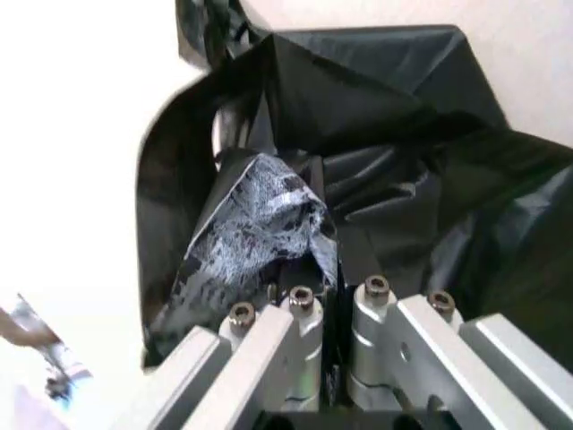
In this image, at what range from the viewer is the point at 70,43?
32.5 cm

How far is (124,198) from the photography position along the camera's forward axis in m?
0.383

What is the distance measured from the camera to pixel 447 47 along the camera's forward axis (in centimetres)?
22.8

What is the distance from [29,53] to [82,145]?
9.3 cm

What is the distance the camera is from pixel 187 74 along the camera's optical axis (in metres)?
0.306

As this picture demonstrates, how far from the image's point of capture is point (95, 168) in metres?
0.376

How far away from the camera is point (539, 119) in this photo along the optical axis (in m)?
0.246

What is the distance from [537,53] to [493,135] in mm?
55

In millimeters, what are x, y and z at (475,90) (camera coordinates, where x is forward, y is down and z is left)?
(236, -79, -158)

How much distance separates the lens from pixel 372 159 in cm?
25.8

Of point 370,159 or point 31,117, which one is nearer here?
point 370,159

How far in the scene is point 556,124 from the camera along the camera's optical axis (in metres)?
0.243

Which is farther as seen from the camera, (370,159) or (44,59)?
(44,59)

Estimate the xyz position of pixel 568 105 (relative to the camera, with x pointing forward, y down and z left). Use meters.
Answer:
(0.238, -0.071, -0.237)

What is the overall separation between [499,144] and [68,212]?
0.524 m

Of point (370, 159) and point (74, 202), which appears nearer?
point (370, 159)

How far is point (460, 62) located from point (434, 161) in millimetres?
64

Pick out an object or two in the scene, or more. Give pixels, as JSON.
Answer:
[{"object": "black film", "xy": [358, 179]}]
